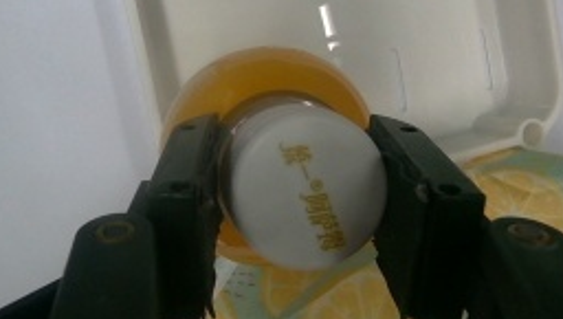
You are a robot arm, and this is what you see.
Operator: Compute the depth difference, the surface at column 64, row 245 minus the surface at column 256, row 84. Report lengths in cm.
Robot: Approx. 11.7 centimetres.
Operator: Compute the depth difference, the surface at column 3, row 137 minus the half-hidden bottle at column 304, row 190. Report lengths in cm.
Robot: Approx. 13.5 centimetres.
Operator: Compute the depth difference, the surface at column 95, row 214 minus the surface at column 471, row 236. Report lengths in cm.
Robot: Approx. 16.2 centimetres.
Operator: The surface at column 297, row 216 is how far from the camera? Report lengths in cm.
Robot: Approx. 9.0 centimetres.
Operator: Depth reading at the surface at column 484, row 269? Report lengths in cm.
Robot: Approx. 7.5 centimetres.
